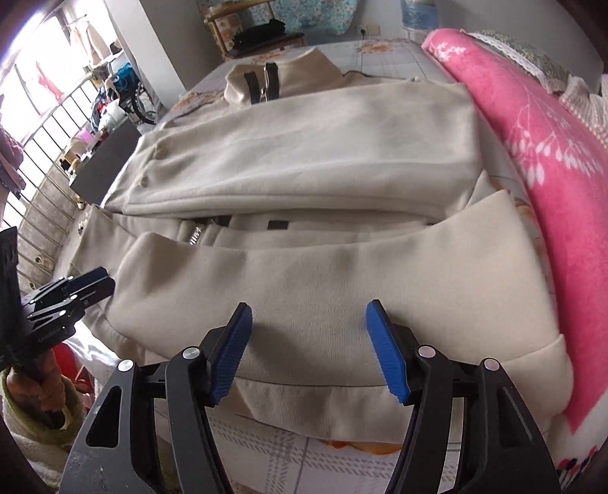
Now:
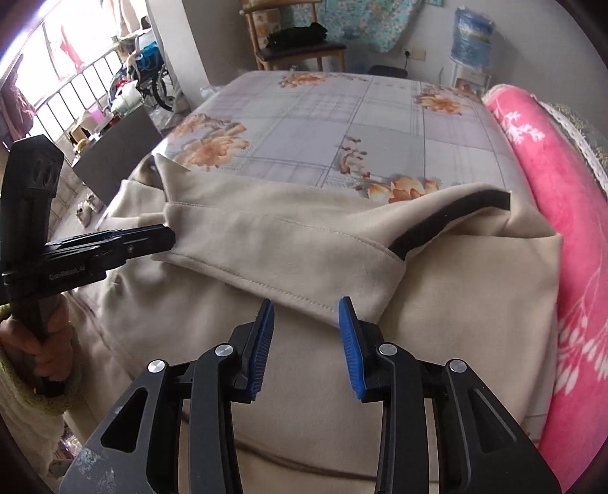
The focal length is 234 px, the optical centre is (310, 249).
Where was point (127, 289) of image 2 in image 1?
[153, 181]
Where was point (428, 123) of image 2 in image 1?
[365, 61]
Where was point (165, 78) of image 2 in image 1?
[143, 95]
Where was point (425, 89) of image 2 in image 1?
[365, 43]
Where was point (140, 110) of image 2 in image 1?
[127, 123]
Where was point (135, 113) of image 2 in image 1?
[123, 126]
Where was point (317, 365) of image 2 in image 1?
[295, 157]
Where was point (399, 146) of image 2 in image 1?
hidden
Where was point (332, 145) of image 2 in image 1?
hidden
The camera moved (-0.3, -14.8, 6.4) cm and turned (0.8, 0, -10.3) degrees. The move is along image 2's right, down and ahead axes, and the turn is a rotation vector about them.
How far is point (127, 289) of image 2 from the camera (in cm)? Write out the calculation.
Match in image 1: (153, 181)
Lens distortion: too large to triangulate
Depth by eye ≈ 16.5 cm
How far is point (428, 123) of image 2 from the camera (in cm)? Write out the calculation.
Match in image 1: (365, 61)
Lens distortion: too large to triangulate
Depth by eye ≈ 26.4 cm
